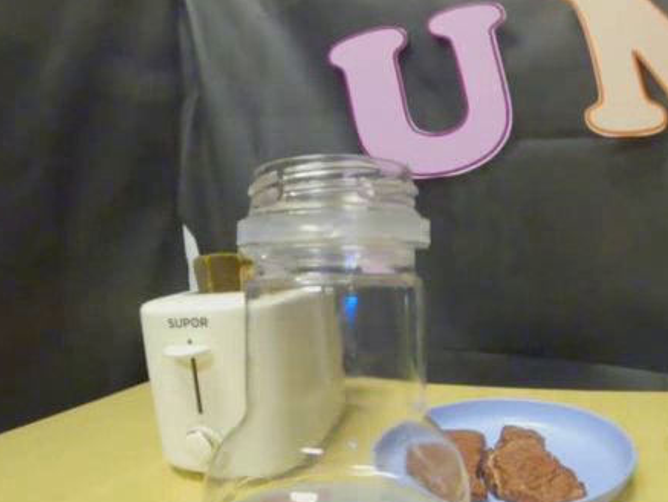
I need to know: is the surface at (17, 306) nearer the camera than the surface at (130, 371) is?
Yes

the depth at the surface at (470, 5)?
Around 73 cm

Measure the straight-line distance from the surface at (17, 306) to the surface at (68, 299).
Around 11 cm

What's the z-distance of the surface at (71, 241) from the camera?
Around 85 cm

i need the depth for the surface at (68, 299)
Around 83 cm

